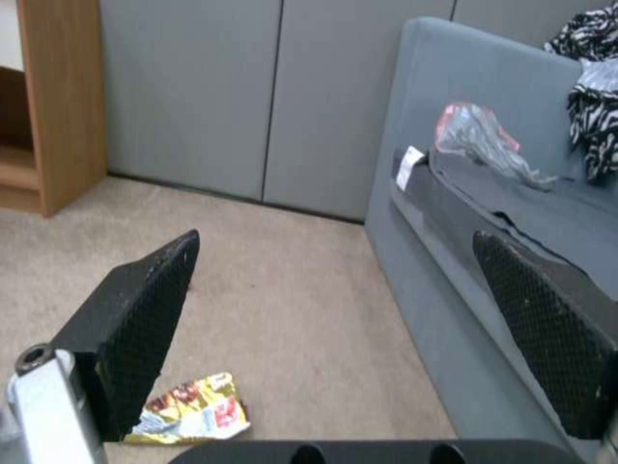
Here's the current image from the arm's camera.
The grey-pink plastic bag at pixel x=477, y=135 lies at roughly 849 mm from the camera.
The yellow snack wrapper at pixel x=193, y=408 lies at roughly 485 mm from the camera.
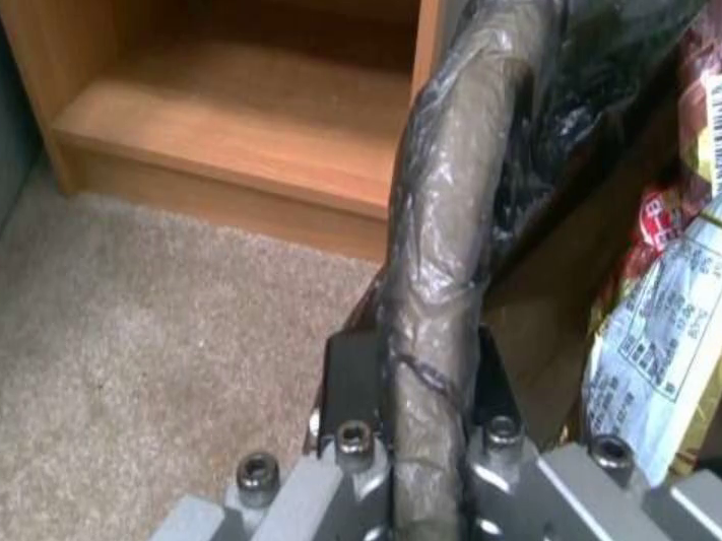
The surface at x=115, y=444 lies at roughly 404 mm from the camera.
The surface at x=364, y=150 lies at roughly 538 mm from the camera.
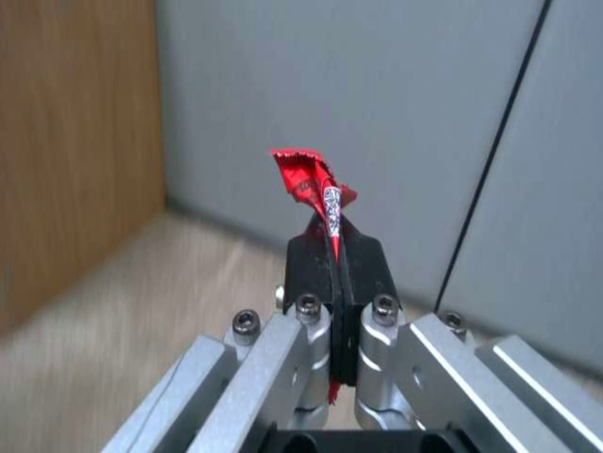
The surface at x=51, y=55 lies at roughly 366 mm from the camera.
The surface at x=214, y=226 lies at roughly 637 mm from the camera.
